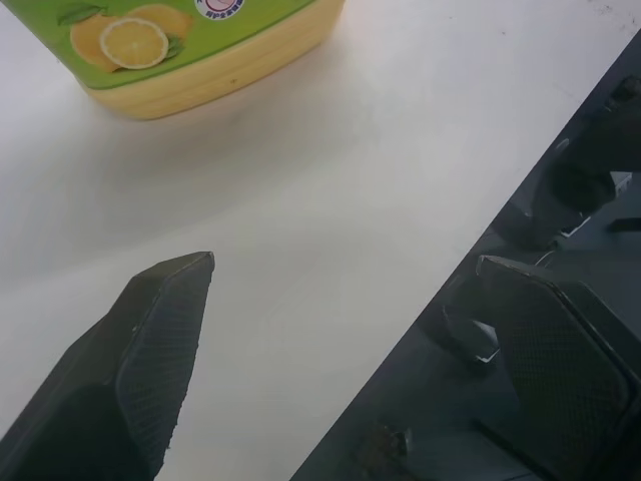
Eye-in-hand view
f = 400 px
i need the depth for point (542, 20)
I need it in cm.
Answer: about 22.8 cm
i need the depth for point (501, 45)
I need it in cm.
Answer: about 22.7 cm
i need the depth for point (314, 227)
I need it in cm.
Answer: about 21.1 cm
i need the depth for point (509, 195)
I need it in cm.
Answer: about 20.4 cm
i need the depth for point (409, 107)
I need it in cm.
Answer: about 22.4 cm
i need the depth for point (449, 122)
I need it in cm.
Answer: about 21.9 cm
